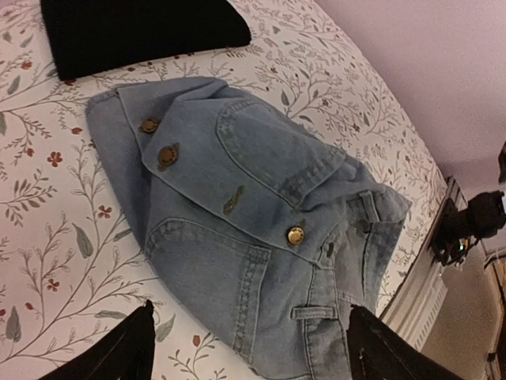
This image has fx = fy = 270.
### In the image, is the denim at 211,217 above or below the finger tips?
above

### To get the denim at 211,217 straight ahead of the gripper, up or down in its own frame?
down

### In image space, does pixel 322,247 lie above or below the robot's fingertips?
above

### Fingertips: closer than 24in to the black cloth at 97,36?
yep

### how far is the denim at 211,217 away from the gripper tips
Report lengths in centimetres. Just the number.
16

